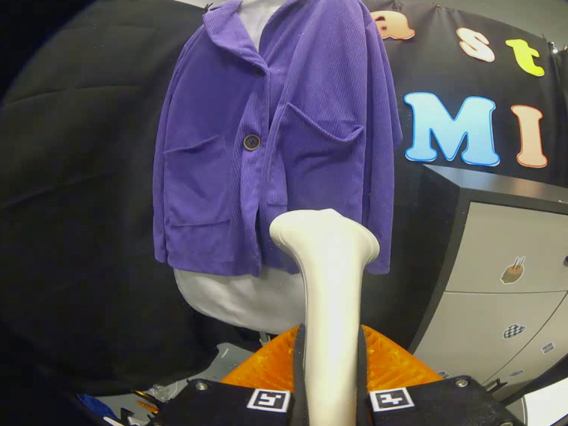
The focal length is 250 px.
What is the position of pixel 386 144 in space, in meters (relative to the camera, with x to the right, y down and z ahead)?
(0.131, -0.105, 0.294)

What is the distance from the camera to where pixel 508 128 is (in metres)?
0.573

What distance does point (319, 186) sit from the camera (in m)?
0.299

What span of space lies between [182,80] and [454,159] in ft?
2.782

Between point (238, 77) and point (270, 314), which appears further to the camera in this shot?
point (270, 314)

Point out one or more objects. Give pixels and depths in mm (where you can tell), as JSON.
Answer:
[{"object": "steamer", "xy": [328, 296]}, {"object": "purple jacket", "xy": [277, 145], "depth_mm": 289}]

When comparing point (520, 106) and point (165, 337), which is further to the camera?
point (165, 337)

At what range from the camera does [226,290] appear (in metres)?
0.379

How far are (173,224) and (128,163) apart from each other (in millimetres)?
560

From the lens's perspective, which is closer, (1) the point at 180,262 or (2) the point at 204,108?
(2) the point at 204,108

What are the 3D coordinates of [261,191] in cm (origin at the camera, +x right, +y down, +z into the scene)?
(-2.7, -2.9, 28.8)

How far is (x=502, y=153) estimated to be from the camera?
606 mm

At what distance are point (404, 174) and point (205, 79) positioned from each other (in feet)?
2.355

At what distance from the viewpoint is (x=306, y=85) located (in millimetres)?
280

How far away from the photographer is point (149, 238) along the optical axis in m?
0.810

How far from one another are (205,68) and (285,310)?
1.487ft

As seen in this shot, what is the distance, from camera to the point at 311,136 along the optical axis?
0.936 feet

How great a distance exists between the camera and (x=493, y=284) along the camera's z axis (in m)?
0.235
